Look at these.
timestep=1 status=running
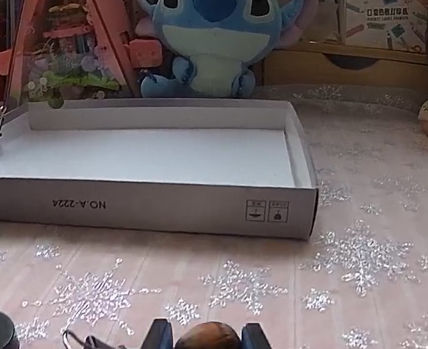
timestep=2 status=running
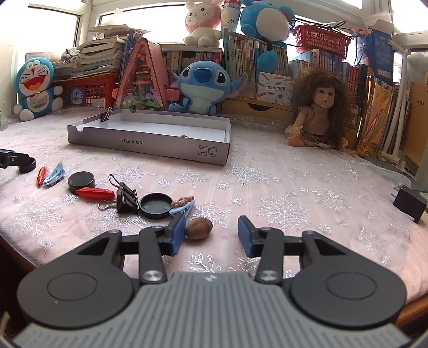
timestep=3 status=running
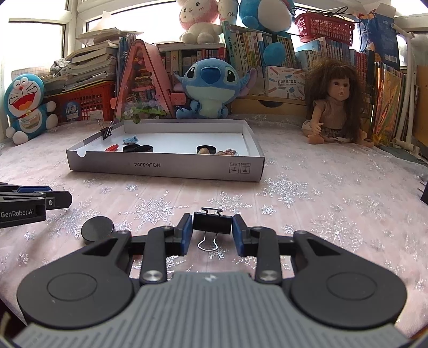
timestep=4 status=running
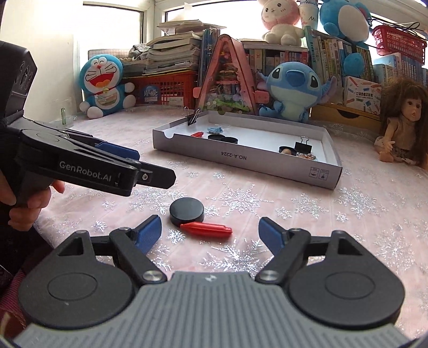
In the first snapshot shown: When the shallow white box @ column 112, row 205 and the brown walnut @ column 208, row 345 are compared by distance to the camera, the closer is the brown walnut.
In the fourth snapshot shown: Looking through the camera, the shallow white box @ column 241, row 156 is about 27 cm away.
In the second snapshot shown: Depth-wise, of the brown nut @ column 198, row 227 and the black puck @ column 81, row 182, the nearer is the brown nut.
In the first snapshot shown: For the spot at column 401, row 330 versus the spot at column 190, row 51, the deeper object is the spot at column 190, row 51.
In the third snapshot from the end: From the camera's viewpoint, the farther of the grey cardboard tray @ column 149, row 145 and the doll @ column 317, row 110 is the doll.
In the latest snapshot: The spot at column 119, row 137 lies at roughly 40 cm from the camera.
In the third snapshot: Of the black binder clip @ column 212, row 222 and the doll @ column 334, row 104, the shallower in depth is the black binder clip.
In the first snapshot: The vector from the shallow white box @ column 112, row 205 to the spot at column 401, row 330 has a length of 19 cm.
